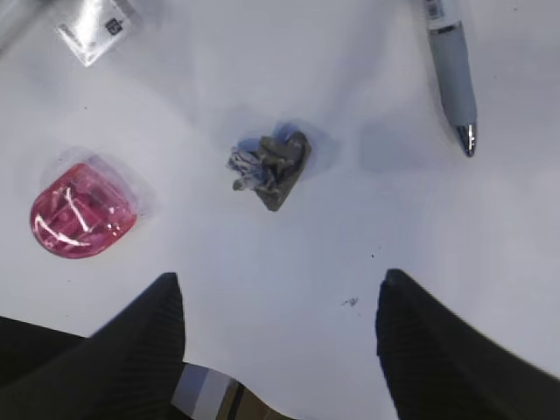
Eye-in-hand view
So how far away from us is the pink pencil sharpener @ column 81, row 211 in this picture? Measure in m. Use a full sentence.
Answer: The camera's distance to the pink pencil sharpener @ column 81, row 211 comes out to 0.187 m.
Now determine: point column 515, row 306 or point column 235, row 136, which is farther from the camera? Use a full sentence.
Answer: For point column 515, row 306 versus point column 235, row 136, the deeper object is point column 515, row 306.
Which lies at a shorter distance from the camera: point column 533, row 208 or point column 320, row 27? Use a full sentence.
Answer: Measured from the camera, the closer of point column 533, row 208 and point column 320, row 27 is point column 320, row 27.
So how far away from us is point column 516, row 73 in this picture? Measure in m. Use a full sentence.
Answer: Along the camera's viewing axis, point column 516, row 73 is 0.174 m out.
Please tell me the depth of point column 74, row 225 as seen from the camera. Measure in m. Use a full sentence.
Answer: The distance from the camera to point column 74, row 225 is 0.189 m.
Please estimate how far point column 235, row 136 lies from the pink pencil sharpener @ column 81, row 211. Measure in m. Use a full sentence.
Answer: Point column 235, row 136 and the pink pencil sharpener @ column 81, row 211 sit about 0.074 m from each other.
Tell me how far into the scene point column 229, row 176 sits, measured from the camera. Measure in m. Use a full sentence.
Answer: Point column 229, row 176 lies at roughly 0.197 m from the camera.
